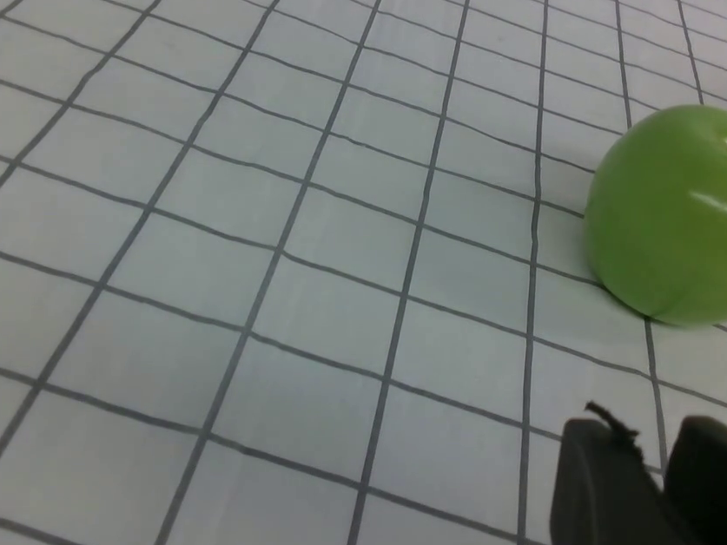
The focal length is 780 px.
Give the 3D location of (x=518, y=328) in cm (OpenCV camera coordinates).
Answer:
(5.5, 2.0, 28.2)

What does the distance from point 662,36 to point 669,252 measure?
0.877 feet

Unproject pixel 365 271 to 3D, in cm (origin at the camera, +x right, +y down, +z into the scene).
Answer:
(0.1, 0.0, 28.0)

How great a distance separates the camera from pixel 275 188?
0.972 ft

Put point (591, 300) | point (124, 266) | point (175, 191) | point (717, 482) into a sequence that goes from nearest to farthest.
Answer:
point (717, 482)
point (124, 266)
point (175, 191)
point (591, 300)

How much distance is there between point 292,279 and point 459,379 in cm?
6.6

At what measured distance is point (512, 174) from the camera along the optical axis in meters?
0.346

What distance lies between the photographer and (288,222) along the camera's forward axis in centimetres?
28.6

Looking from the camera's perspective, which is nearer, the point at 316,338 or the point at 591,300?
the point at 316,338

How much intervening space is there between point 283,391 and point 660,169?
0.488ft

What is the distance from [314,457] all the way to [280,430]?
0.013 metres

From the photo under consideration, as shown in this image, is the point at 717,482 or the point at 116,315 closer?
the point at 717,482

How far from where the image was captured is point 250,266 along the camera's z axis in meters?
0.266

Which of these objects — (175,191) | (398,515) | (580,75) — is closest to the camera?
(398,515)

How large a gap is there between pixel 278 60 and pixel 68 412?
200 millimetres

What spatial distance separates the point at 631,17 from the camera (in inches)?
19.51

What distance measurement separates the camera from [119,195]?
271 mm

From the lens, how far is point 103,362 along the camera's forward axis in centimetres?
22.5

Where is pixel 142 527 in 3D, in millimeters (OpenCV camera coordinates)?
(-56, 65, 197)

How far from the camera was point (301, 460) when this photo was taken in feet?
0.729

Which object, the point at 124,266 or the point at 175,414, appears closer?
the point at 175,414

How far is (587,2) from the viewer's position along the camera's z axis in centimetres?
49.3

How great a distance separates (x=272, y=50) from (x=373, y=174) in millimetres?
86
